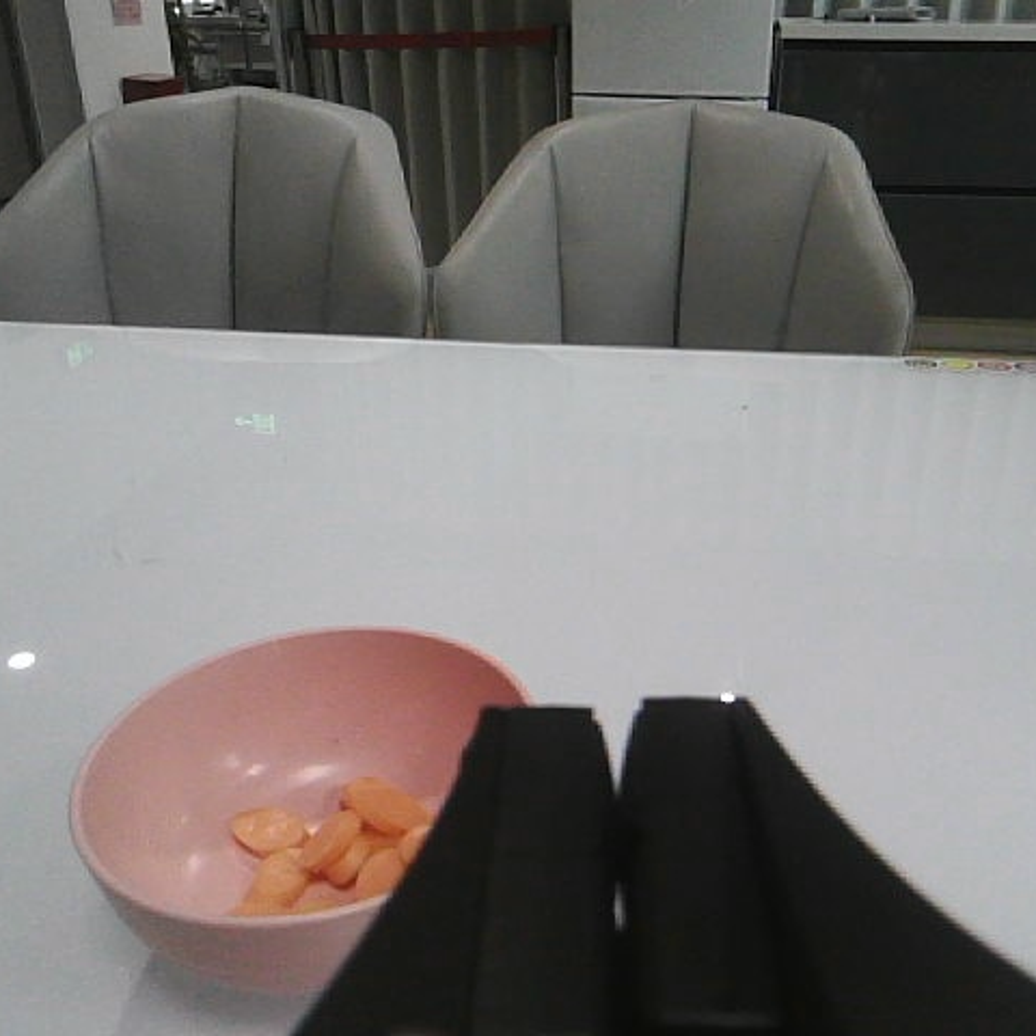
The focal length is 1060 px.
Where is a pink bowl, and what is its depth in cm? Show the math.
Position in the image: (288, 717)
Edges: (153, 945), (377, 628)
Size in the image = √((377 - 153)² + (945 - 628)²) = 388 px
True size ≈ 12.6 cm
Depth = focal length × true size / size in the image = 1060 × 12.6 / 388 = 34.4 cm
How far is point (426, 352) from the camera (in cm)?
86.3
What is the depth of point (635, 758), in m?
0.105
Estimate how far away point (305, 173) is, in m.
1.157
